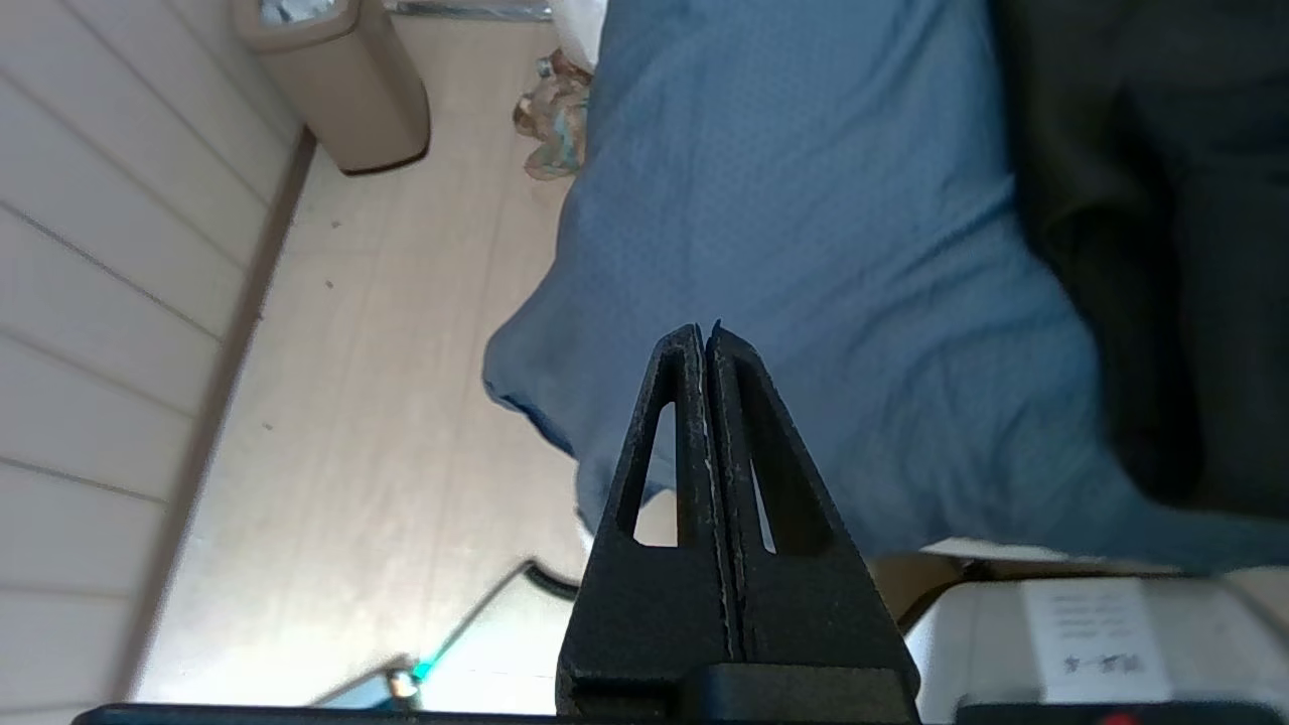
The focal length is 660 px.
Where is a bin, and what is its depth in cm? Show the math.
Position in the image: (341, 81)
Opposite edges: (287, 99), (401, 41)
Apparent size = sqrt((401 - 287)^2 + (99 - 41)^2) = 128 px
Actual size: about 23.0 cm
Depth = focal length * actual size / apparent size = 660 * 23.0 / 128 = 118.6 cm
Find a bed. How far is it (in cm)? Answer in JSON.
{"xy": [806, 251], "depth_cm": 34.4}
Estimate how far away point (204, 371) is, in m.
1.14
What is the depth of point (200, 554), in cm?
106.1
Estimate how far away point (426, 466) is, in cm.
107.4
